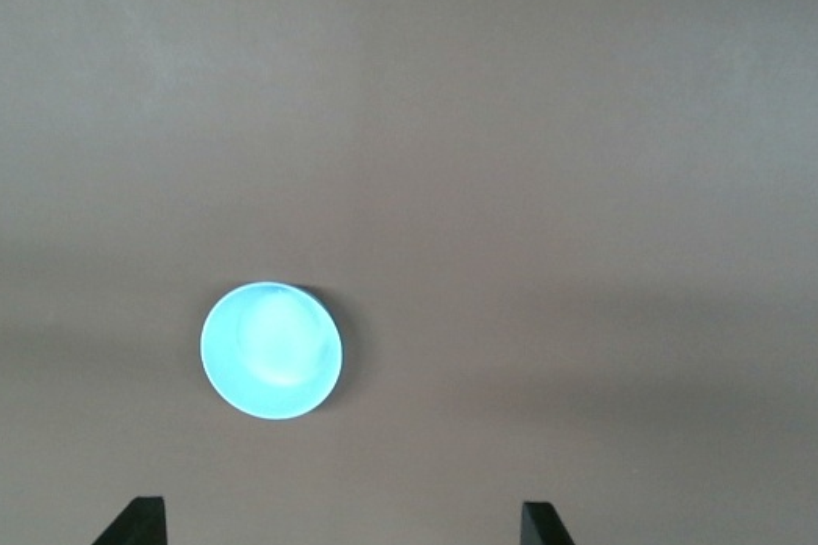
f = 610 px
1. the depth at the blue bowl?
54.6cm.
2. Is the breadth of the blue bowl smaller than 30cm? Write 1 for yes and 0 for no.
1
